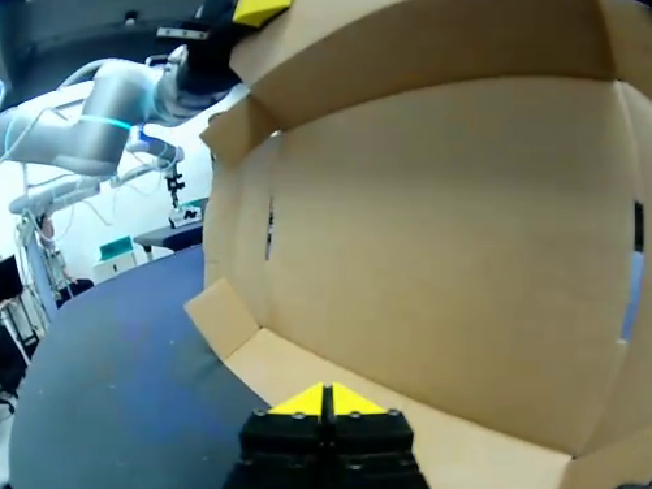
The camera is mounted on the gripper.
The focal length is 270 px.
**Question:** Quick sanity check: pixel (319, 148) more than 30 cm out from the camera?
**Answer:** no

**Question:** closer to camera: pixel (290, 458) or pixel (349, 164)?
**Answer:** pixel (290, 458)

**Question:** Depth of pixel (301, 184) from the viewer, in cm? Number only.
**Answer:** 17.1

